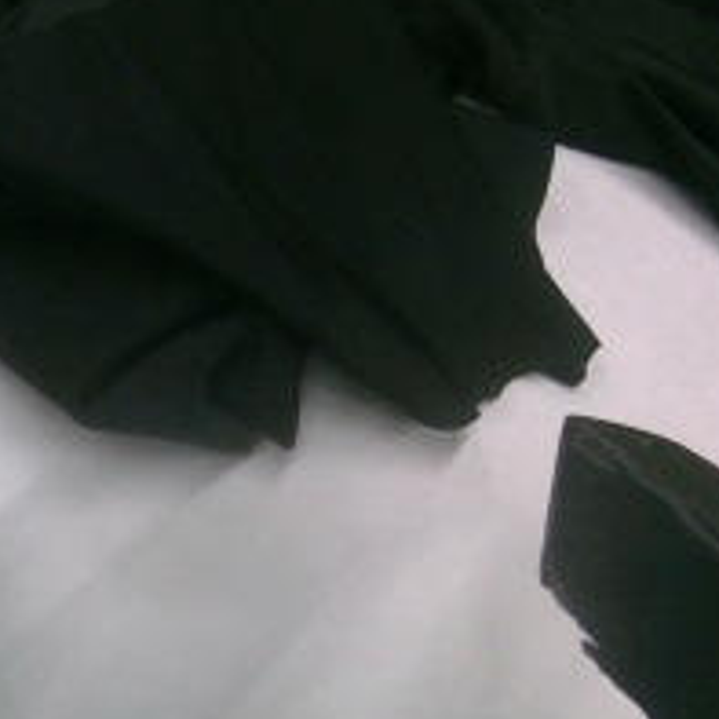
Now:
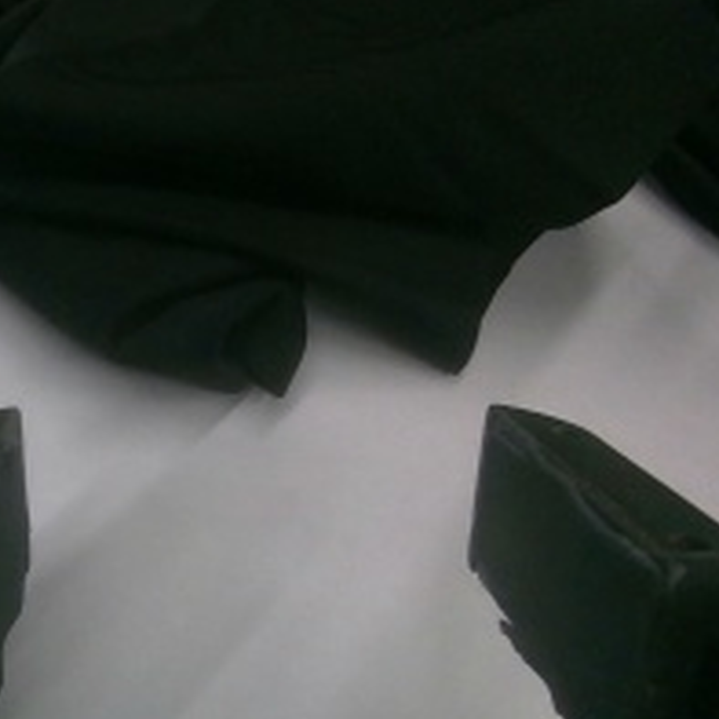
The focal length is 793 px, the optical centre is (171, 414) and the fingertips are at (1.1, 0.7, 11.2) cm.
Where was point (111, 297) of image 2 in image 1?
[78, 352]
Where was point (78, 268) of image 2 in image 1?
[48, 307]
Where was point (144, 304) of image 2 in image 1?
[116, 361]
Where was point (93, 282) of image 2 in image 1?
[65, 324]
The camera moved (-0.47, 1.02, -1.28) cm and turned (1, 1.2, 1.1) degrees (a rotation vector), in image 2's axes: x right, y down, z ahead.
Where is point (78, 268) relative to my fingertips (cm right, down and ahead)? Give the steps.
Same point in image 1: (48, 307)
Lens distortion: small
With the camera's turn undone = (48, 307) rotated by (-1, -1.2, -1.1) degrees = (29, 323)
Shift in y = 323 - 268 = 55 px
Pixels from centre = 323 - 414 = -91 px
Depth = (focal length * move down - pixels from centre * move ahead) / shift = (793 * 1.02 - (-91) * (-1.28)) / 55 = (808.86 - 116.48) / 55 = 692.38 / 55 = 12.6 cm
Right of the camera = (x - centre x) * depth / focal length = (78 - 171) * 12.6 / 793 = -1.5 cm
Down from the camera = (y - centre y) * depth / focal length = (268 - 414) * 12.6 / 793 = -2.3 cm
From the fingertips = (right, down, depth) - fingertips = (-1.5, -2.3, 12.6) - (1.1, 0.7, 11.2) = (-2.6, -3.0, 1.4) cm
Would closing now pinch that exact spot? no
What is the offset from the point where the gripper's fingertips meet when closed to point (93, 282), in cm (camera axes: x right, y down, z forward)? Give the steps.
Same point in image 1: (65, 324)
Lens distortion: small
With the camera's turn undone = (65, 324) rotated by (-1, -1.2, -1.1) degrees = (47, 340)
Shift in y = 340 - 282 = 58 px
Pixels from centre = 340 - 414 = -74 px
Depth = (focal length * move down - pixels from centre * move ahead) / shift = (793 * 1.02 - (-74) * (-1.28)) / 58 = (808.86 - 94.72) / 58 = 714.14 / 58 = 12.3 cm
Right of the camera = (x - centre x) * depth / focal length = (93 - 171) * 12.3 / 793 = -1.2 cm
Down from the camera = (y - centre y) * depth / focal length = (282 - 414) * 12.3 / 793 = -2.0 cm
From the fingertips = (right, down, depth) - fingertips = (-1.2, -2.0, 12.3) - (1.1, 0.7, 11.2) = (-2.3, -2.7, 1.1) cm
Would closing now pinch that exact spot? no
